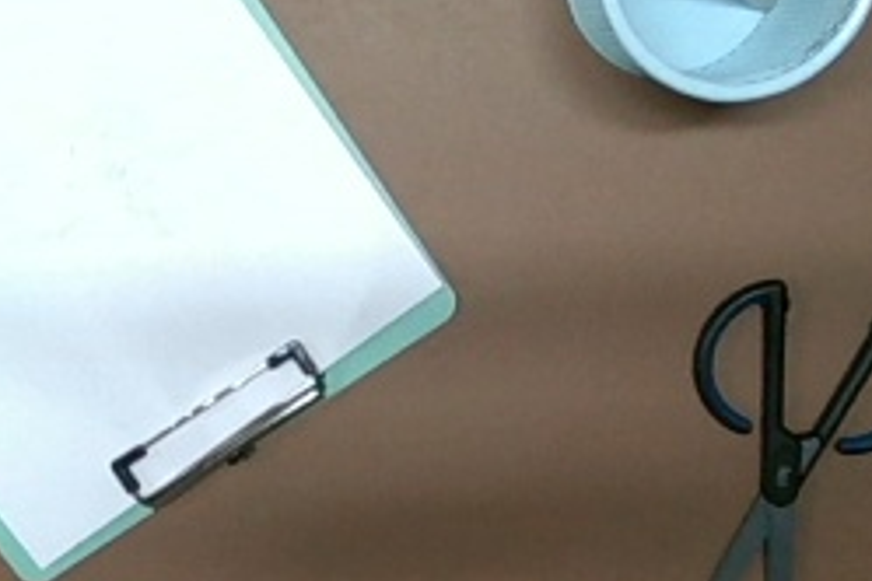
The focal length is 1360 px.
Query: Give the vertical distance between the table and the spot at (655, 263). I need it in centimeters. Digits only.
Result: 0.0
